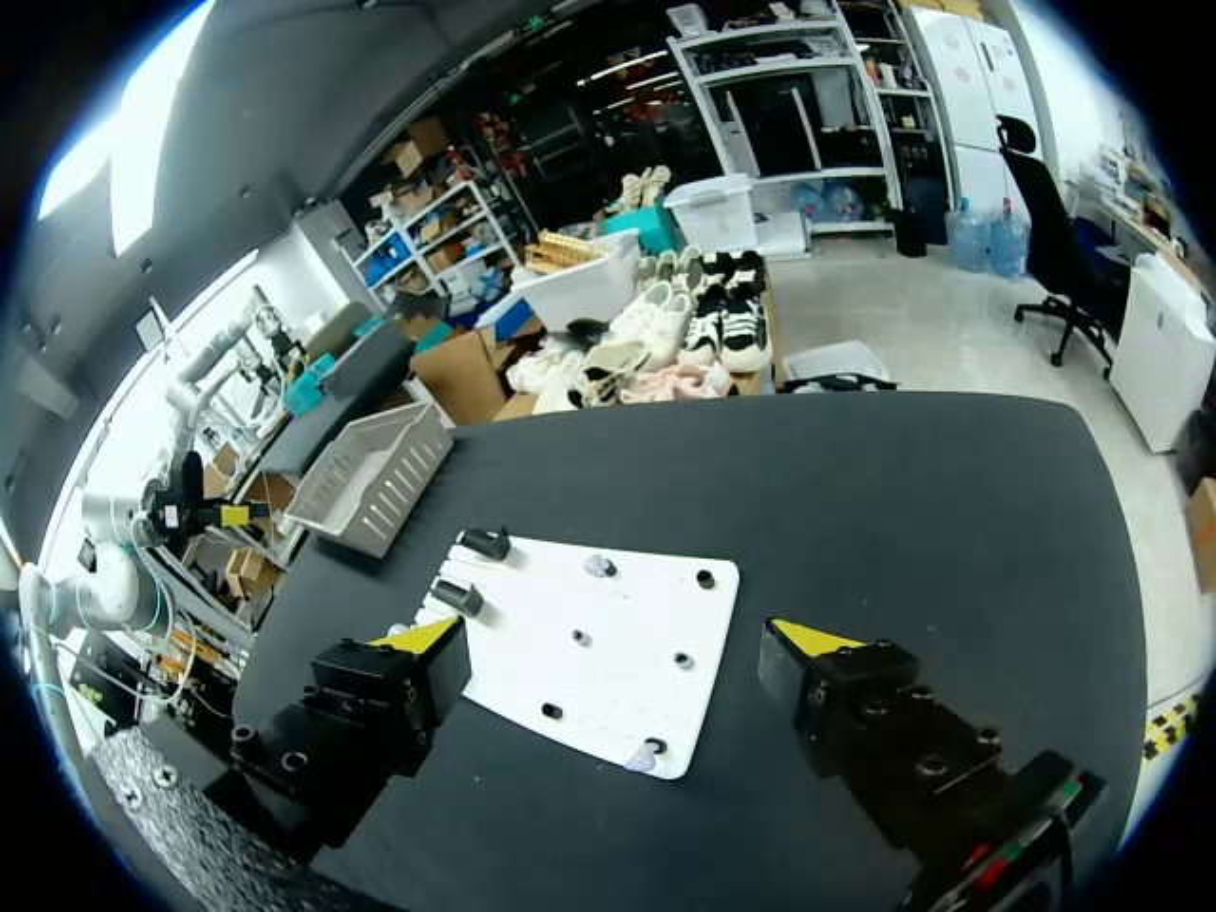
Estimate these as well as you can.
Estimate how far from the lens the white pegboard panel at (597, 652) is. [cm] 27.0
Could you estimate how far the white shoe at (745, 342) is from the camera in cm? 78.5
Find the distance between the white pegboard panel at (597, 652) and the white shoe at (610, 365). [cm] 68.4
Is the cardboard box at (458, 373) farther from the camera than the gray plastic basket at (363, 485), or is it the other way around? cardboard box
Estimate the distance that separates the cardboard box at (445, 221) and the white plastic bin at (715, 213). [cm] 306.1
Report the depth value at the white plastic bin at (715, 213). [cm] 109.3
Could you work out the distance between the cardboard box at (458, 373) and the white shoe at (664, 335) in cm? 103.6
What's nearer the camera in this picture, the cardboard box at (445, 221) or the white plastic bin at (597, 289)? white plastic bin
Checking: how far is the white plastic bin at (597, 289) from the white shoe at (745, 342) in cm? 56.2
